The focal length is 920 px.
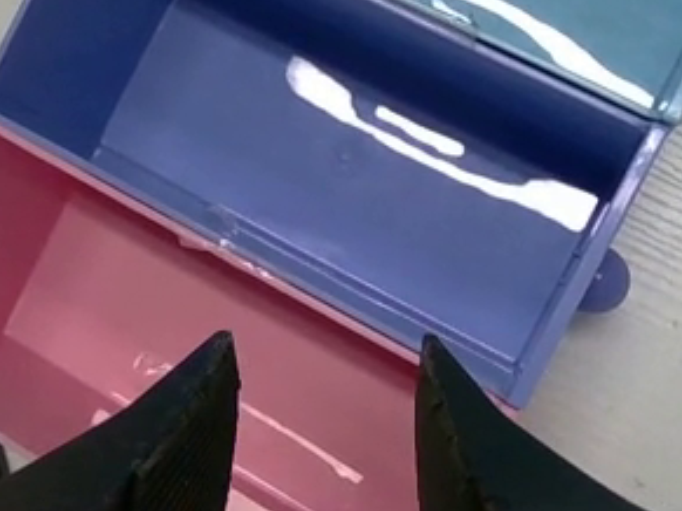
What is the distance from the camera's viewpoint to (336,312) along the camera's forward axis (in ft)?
0.74

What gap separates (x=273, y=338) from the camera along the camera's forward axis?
0.30m

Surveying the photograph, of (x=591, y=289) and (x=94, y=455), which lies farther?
(x=591, y=289)

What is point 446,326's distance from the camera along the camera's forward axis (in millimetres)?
286

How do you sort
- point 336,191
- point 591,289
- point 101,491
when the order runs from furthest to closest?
point 336,191
point 591,289
point 101,491

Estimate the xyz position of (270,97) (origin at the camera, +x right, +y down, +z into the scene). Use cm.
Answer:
(-2.3, -5.2, 30.4)

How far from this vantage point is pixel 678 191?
0.28 meters

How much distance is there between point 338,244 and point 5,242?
10.7 cm

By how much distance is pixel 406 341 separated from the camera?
0.22m

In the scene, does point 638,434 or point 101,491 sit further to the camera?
point 638,434

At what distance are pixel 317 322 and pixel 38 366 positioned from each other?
0.307 feet

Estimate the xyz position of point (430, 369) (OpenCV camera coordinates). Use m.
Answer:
(0.012, 0.016, 0.129)

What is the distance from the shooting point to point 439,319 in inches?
11.35

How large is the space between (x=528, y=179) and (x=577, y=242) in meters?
0.03

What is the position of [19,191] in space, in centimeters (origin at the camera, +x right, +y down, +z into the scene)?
(-10.0, -2.0, 28.9)

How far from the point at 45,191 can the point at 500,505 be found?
0.25 meters

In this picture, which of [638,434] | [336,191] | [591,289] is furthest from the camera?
[336,191]

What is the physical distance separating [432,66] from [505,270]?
0.222 feet

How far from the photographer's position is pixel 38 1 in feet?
0.82

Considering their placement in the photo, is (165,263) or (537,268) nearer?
(537,268)

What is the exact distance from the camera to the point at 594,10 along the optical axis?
28.3cm

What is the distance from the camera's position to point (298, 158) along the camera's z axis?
0.987 ft

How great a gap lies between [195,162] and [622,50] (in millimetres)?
142
